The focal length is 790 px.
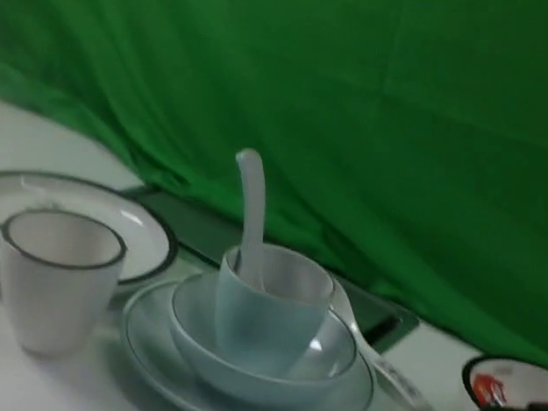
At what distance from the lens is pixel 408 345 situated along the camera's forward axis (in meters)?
0.648

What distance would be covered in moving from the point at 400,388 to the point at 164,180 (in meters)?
0.334

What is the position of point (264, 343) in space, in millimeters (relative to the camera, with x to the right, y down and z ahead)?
(-6, 85, 485)

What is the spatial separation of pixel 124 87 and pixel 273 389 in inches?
18.44

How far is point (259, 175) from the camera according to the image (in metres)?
0.502

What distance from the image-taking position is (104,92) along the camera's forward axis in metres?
0.856

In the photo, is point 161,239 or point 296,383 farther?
point 161,239

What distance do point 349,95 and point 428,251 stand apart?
0.153 m

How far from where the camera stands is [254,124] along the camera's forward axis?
0.762 meters

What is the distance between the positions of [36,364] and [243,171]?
17.8cm

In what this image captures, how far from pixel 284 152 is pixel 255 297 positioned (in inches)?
11.80

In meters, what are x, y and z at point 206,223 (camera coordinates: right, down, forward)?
(-0.063, 0.016, 0.744)

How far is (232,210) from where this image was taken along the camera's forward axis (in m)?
0.759

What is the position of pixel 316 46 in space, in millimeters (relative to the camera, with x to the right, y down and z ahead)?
(37, -141, 717)

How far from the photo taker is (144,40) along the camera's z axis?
0.817 metres

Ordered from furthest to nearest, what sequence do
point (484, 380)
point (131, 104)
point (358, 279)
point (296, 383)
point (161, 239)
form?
point (131, 104) → point (358, 279) → point (161, 239) → point (484, 380) → point (296, 383)

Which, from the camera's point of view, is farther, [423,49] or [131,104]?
[131,104]

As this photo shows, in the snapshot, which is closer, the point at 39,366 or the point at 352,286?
the point at 39,366

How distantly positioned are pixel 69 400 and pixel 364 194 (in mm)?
346

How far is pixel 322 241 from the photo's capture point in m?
0.732

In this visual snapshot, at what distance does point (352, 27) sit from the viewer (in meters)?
0.698

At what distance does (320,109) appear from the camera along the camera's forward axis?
725 mm

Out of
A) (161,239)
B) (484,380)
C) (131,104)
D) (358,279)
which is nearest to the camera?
(484,380)
